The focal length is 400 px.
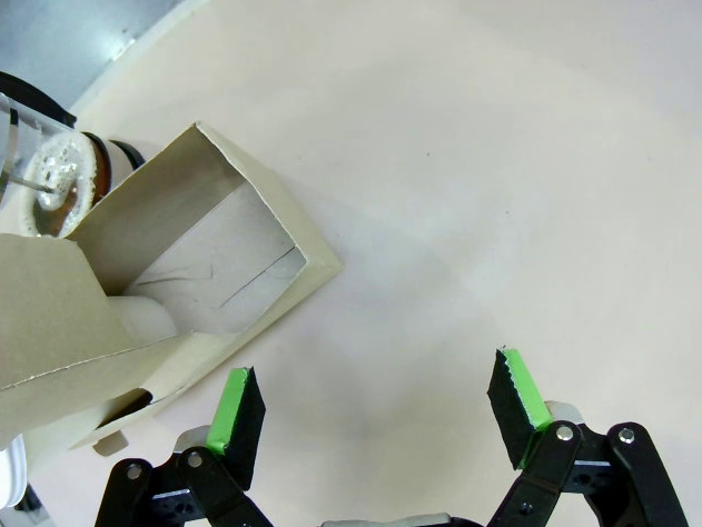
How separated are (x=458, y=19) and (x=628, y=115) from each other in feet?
0.447

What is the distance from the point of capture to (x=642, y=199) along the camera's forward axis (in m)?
0.215

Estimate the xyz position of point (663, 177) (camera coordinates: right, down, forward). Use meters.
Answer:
(0.214, -0.060, 0.213)

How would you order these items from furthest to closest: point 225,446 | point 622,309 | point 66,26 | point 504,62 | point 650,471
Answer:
point 66,26 > point 504,62 > point 622,309 > point 225,446 > point 650,471

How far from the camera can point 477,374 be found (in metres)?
0.225

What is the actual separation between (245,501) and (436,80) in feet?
0.825

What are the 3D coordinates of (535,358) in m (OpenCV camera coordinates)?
(0.111, 0.057, 0.220)

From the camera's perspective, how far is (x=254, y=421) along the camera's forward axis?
118mm

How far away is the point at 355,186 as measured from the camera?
0.244 meters

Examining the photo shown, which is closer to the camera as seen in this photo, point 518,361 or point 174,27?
point 518,361

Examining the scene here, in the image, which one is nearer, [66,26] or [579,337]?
[579,337]

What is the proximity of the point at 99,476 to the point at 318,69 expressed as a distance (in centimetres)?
36.5

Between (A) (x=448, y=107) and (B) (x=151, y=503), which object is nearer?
(B) (x=151, y=503)

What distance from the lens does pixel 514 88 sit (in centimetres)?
23.3

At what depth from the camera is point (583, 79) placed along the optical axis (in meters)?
0.226

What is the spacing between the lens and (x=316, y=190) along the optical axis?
0.248 metres

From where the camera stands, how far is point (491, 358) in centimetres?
22.5

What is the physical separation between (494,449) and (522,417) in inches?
5.69

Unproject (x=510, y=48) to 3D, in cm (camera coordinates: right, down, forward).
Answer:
(10.9, -14.8, 23.5)

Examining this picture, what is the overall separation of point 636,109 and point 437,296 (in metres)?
0.198

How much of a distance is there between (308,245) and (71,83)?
1769 millimetres

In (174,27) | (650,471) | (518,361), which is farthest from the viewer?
(174,27)

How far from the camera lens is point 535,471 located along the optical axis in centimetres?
7.4
